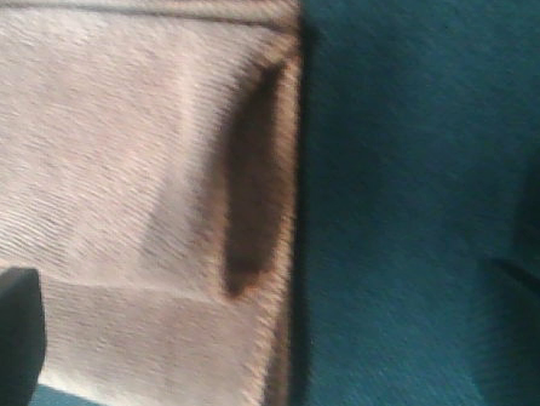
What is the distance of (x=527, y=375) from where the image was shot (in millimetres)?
102

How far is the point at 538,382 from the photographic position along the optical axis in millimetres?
100

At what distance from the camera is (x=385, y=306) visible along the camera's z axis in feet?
0.503

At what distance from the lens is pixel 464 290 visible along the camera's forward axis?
14.6cm

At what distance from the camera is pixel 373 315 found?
0.155 meters

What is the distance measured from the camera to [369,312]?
0.509 feet

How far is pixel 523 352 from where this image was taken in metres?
0.103

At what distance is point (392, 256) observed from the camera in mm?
148

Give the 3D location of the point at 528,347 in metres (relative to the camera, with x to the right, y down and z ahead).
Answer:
(0.041, 0.023, 0.102)

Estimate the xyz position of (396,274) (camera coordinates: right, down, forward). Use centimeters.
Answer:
(3.0, 1.7, 15.0)

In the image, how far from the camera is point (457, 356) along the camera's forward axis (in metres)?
0.151

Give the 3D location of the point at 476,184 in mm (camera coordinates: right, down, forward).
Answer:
(46, -4, 137)
